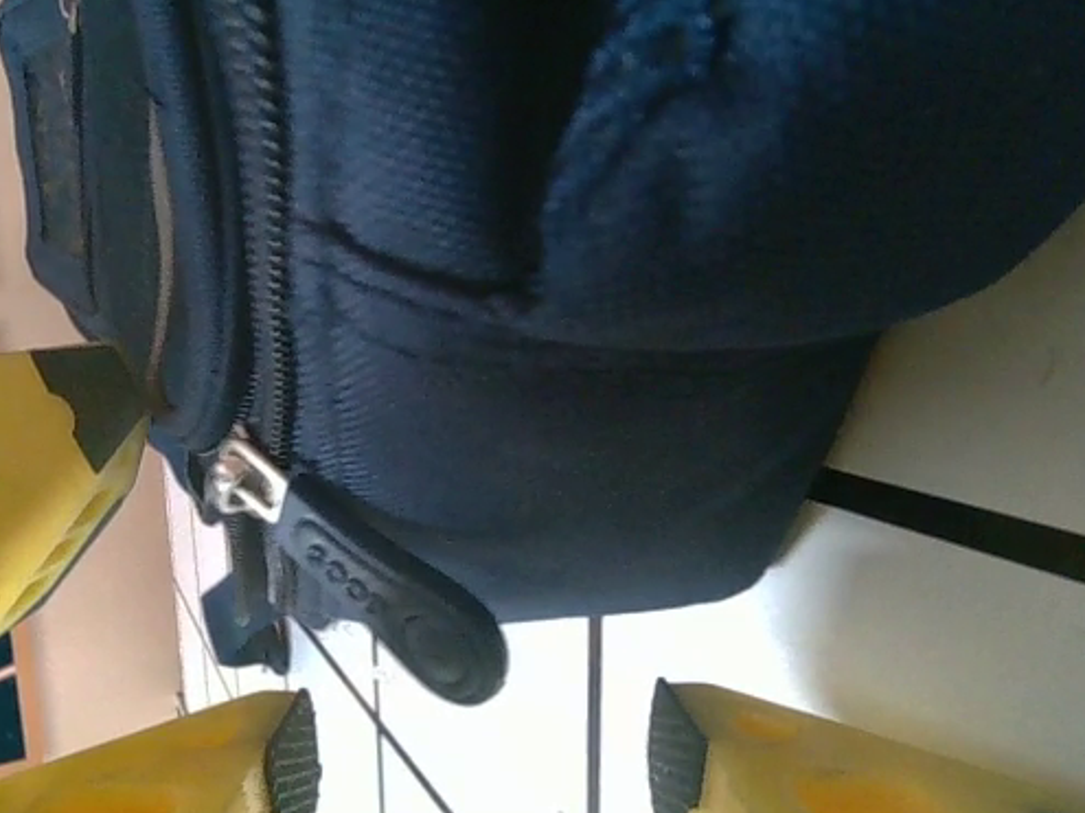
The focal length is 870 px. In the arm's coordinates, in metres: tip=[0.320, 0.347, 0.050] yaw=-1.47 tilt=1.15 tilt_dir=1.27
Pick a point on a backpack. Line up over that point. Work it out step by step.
Backpack: at (496, 218)
Going straight down, the gripper lands at: (727, 672)
Gap right in the image ≈ 0.023 m (measured parallel to the ground, though from here the point appears left of the landing spot)
Gap up in the image ≈ 0.052 m
Image right, in the arm's axes = (cos(yaw), sin(yaw)) = (cos(-1.47), sin(-1.47)) = (0.101, -0.995)
Image up, in the arm's axes = (-sin(yaw), cos(yaw)) = (0.995, 0.101)
Move = gap right × image right + gap up × image up = 0.023 × (0.101, -0.995) + 0.052 × (0.995, 0.101) = (0.054, -0.018) m
New position = tip + move = (0.320, 0.347) + (0.054, -0.018) = (0.374, 0.329) m
Distance to move = √(0.054² + (-0.018)²) = 0.057 m
Lined up before moving (within 0.02 m)? 0.057 ≥ 0.02, so no
